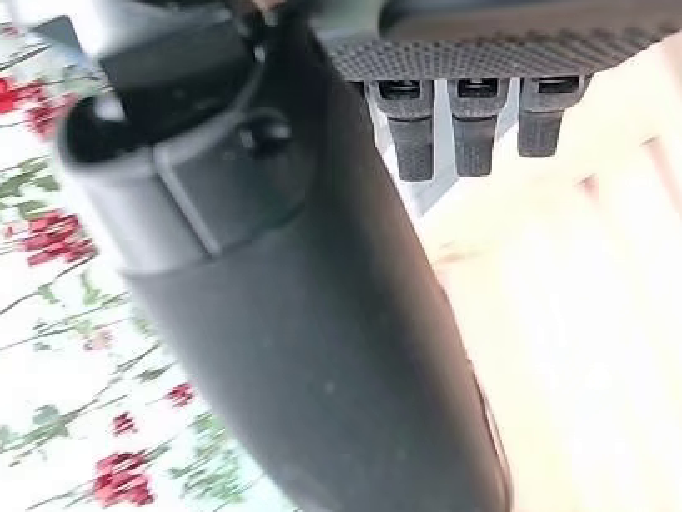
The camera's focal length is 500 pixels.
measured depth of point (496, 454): 9.1 cm
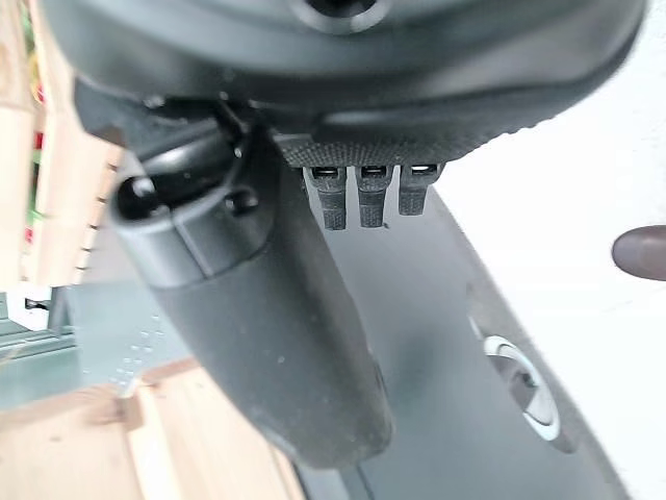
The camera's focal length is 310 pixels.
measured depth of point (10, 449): 15.9 cm
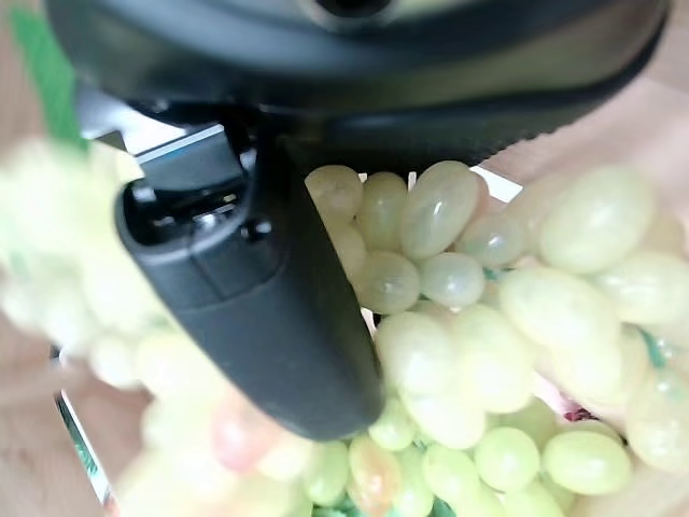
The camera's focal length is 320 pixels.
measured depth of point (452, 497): 10.0 cm
